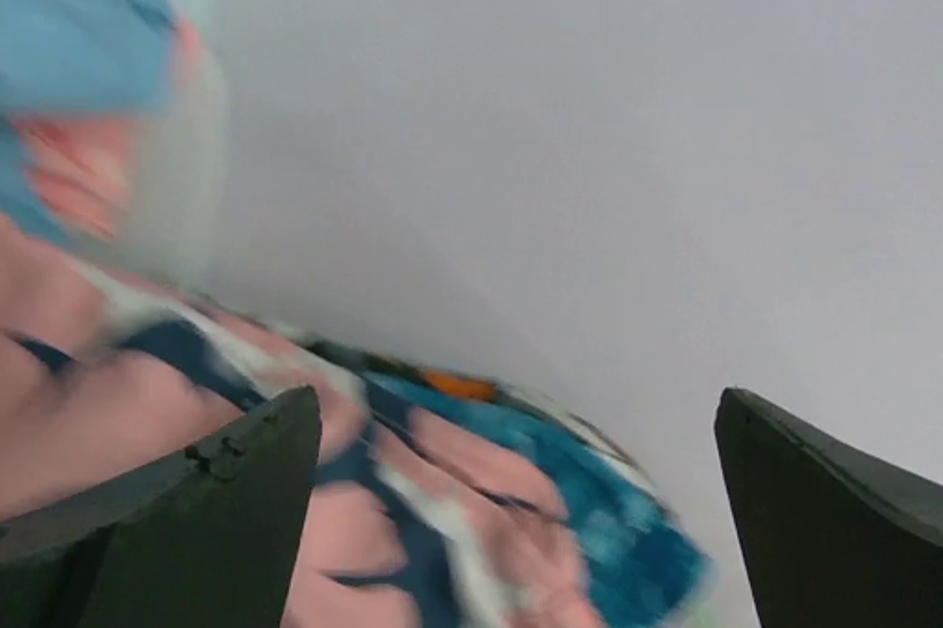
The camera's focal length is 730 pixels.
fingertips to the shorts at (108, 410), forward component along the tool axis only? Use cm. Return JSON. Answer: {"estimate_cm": 8.7}
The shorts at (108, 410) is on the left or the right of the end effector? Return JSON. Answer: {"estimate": "left"}
